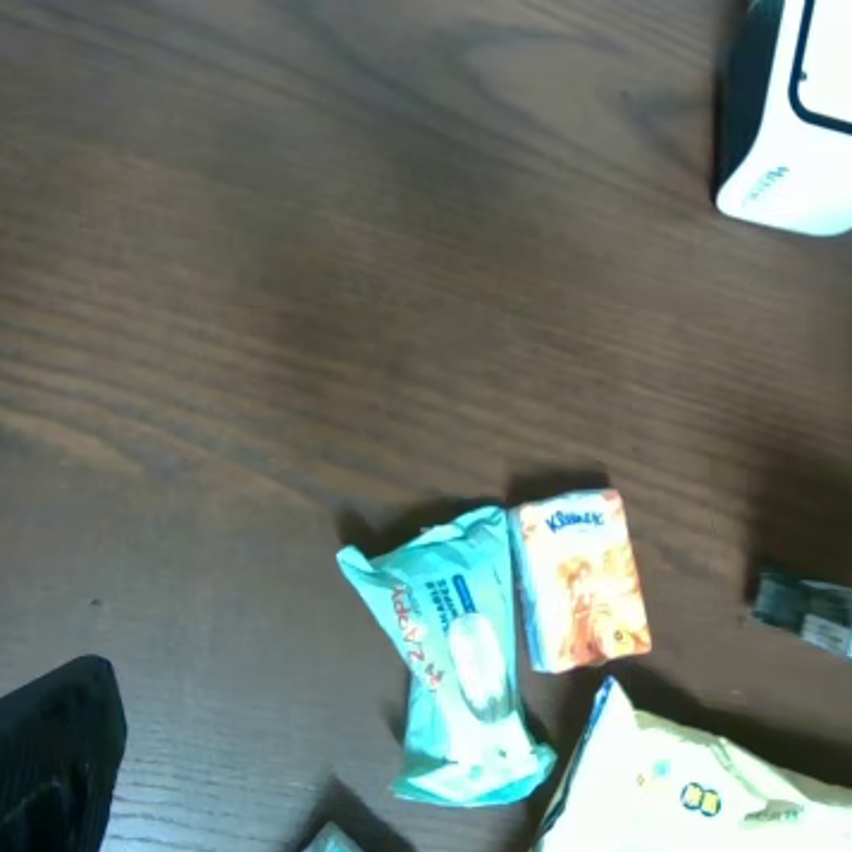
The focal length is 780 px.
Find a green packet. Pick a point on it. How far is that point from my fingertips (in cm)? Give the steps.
Where the fingertips would meet: at (478, 705), depth ≈ 9.5 cm
Green packet: at (435, 588), depth ≈ 31.6 cm
Forward = object depth - fingertip depth = 31.6 - 9.5 = 22.1 cm
Right of the fingertips ≈ -2.0 cm
Down from the fingertips ≈ 3.0 cm
Straight-line distance = sqrt(forward^2 + right^2 + down^2) = sqrt(22.1^2 + (-2.0)^2 + 3.0^2) = 22.4 cm
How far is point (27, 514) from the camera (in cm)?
31.3
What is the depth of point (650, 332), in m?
0.407
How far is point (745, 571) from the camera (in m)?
0.395
